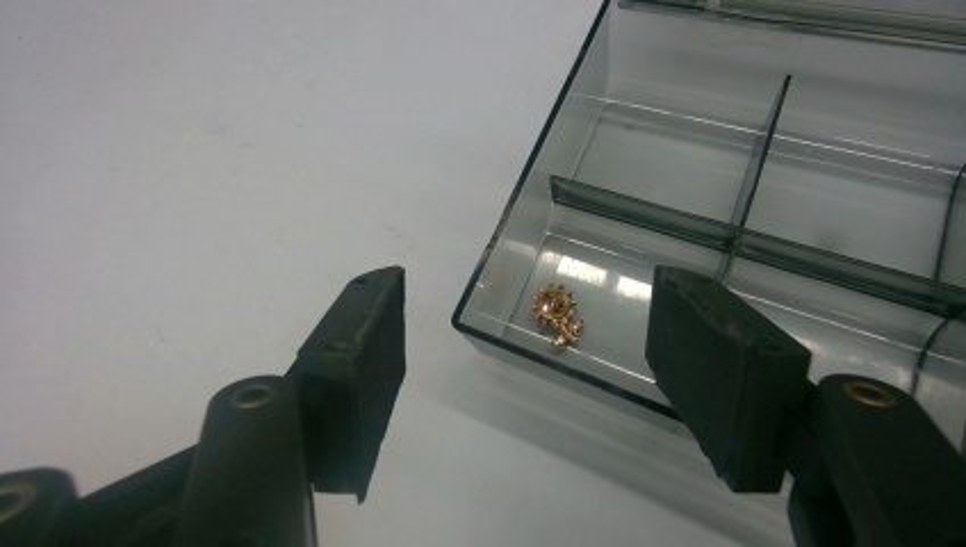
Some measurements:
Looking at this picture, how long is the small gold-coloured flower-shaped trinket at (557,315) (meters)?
0.019
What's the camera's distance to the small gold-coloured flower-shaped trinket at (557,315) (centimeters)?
16.4
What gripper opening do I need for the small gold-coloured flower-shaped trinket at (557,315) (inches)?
0.5
